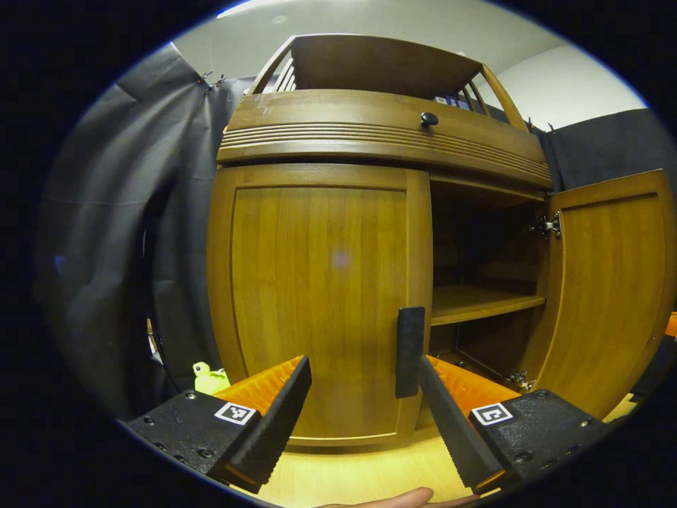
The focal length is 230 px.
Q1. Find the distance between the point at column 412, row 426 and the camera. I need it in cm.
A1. About 24.9 centimeters from the camera.

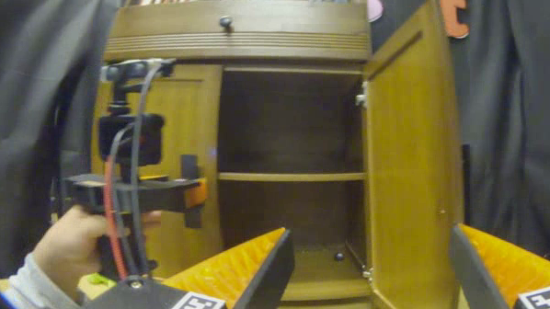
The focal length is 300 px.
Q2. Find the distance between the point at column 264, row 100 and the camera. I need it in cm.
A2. About 88.7 centimeters from the camera.

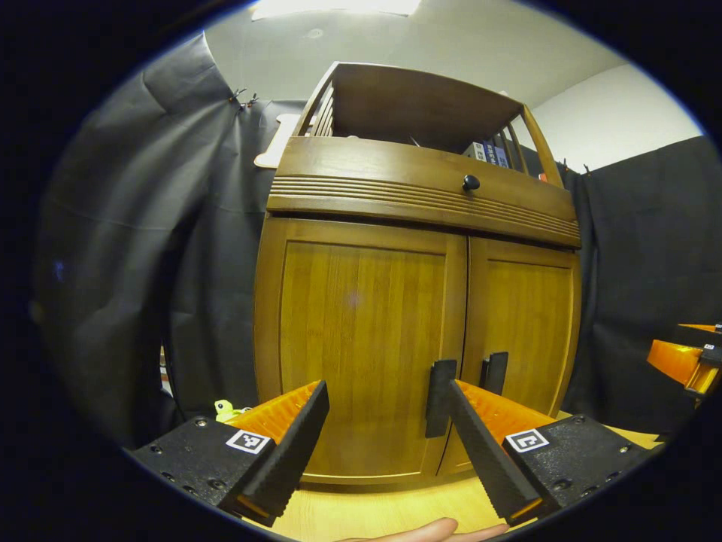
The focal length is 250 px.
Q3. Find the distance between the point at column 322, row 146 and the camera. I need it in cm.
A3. About 31.4 centimeters from the camera.

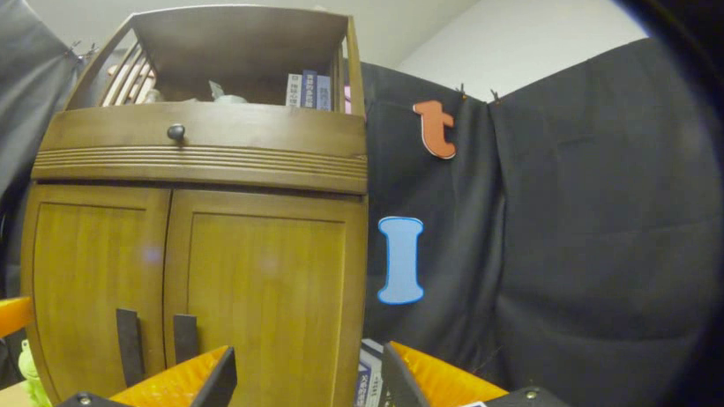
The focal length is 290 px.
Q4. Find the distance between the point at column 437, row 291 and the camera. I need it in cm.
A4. About 86.9 centimeters from the camera.

